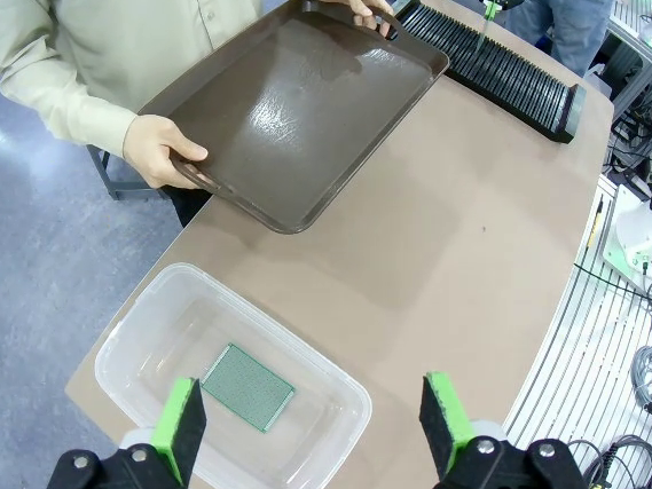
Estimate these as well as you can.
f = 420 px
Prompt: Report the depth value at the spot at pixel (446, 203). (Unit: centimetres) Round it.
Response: 69 centimetres

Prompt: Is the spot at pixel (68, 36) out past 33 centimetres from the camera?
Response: Yes

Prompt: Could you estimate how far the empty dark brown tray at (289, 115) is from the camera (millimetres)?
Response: 544 millimetres

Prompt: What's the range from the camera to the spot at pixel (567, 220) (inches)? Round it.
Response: 27 inches

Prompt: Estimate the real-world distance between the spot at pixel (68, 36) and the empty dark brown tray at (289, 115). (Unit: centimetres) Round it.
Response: 36 centimetres

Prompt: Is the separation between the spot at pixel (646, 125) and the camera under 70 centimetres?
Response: No

